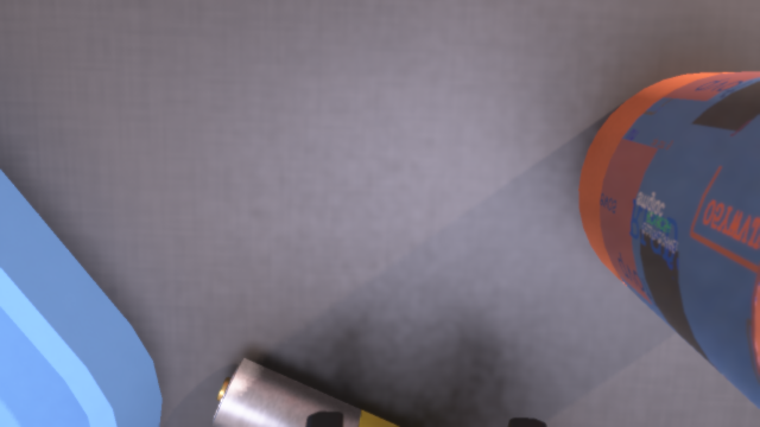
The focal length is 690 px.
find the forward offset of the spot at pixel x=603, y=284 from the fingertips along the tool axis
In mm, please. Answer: 33
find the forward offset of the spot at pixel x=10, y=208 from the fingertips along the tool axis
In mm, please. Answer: 36
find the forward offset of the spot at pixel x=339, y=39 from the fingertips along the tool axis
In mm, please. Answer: 56
